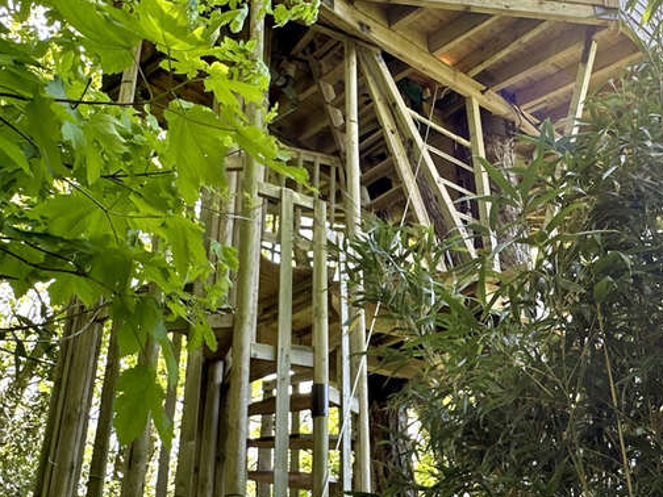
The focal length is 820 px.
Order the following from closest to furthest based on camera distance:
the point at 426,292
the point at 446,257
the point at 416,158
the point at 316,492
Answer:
the point at 426,292
the point at 446,257
the point at 316,492
the point at 416,158

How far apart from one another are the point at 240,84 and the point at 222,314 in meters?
2.60

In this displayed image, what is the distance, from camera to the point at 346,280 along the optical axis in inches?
86.1

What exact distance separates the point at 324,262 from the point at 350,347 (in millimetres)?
420

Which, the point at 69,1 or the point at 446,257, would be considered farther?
the point at 446,257

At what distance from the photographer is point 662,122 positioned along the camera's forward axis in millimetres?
1321

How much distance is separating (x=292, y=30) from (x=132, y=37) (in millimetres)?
5266

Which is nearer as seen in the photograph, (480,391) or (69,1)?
(69,1)

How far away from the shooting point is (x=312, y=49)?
5898 millimetres

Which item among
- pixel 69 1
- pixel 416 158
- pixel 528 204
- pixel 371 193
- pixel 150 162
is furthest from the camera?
pixel 371 193

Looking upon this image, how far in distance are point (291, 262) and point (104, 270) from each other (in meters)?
2.32

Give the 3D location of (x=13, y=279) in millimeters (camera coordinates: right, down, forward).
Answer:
(-436, 41, 1225)

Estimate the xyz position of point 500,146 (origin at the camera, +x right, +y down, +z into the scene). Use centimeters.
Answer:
(120, -72, 563)

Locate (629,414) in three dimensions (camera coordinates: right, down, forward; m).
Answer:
(0.48, 0.27, 1.28)

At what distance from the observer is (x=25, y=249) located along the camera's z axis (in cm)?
116

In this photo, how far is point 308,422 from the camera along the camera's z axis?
5.65m

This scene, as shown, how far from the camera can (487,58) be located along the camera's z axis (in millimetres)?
5223

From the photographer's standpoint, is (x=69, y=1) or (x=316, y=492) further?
(x=316, y=492)

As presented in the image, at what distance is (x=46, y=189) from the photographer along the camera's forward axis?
1.12m

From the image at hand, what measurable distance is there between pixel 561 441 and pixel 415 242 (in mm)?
773

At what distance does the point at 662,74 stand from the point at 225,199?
205 centimetres

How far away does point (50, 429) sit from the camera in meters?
3.53

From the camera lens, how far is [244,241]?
332 cm
